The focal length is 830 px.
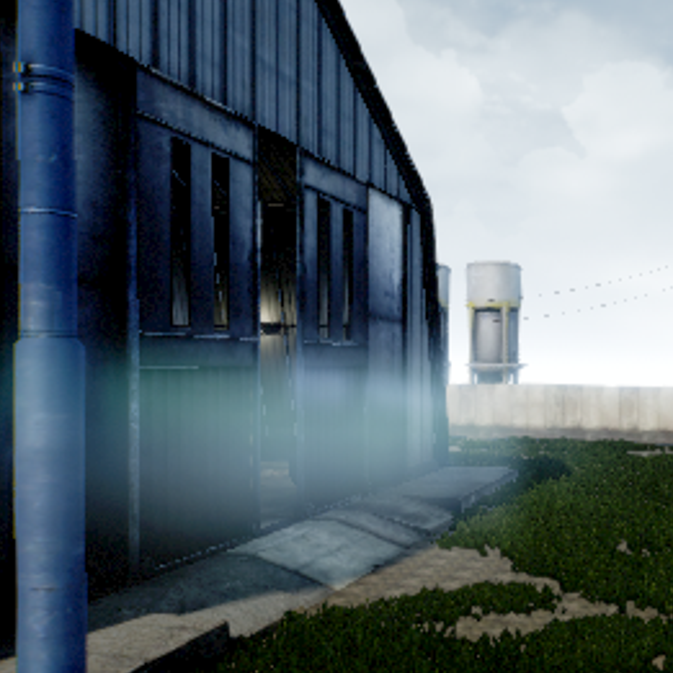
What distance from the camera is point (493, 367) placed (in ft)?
200

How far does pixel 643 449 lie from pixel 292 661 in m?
37.2

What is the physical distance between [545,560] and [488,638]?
19.6ft

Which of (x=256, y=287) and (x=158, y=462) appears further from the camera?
(x=256, y=287)

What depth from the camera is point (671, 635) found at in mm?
13761

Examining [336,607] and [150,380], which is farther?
[150,380]

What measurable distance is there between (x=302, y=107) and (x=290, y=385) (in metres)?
15.9

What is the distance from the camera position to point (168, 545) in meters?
18.9

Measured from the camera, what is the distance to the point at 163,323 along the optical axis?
743 inches

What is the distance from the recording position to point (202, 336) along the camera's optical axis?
19978 mm

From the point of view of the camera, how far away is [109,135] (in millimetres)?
18568

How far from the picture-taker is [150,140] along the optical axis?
61.2 feet

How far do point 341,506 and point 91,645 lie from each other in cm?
1278

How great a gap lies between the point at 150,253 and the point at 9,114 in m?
3.60

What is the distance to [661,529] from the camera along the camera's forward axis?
22042 mm

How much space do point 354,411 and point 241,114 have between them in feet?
33.3

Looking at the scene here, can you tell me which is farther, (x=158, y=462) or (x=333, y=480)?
(x=333, y=480)

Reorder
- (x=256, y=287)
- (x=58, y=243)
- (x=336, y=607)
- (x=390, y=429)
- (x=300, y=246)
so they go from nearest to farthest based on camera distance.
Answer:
(x=58, y=243) < (x=336, y=607) < (x=256, y=287) < (x=300, y=246) < (x=390, y=429)

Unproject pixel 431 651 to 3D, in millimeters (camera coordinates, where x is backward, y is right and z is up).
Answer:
(-13980, 1687, -5489)

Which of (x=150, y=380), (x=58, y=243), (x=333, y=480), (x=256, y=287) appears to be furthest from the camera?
(x=333, y=480)

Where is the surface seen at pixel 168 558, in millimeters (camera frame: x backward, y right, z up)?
(-18863, -3455, -4890)

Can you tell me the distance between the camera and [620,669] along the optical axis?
12.7 metres

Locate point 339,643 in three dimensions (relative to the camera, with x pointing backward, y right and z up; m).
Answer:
(-14.23, 0.11, -5.32)
